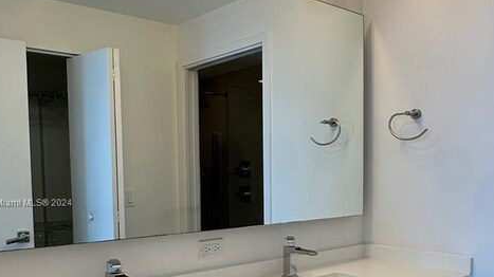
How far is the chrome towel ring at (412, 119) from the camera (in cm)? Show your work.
Opposite edges: (387, 127), (427, 127)
Real size ≈ 17.7 cm
Size in the image = 427 - 387 = 40 px
Focal length ≈ 510 px
Depth = focal length × real size / size in the image = 510 × 17.7 / 40 = 225.7 cm
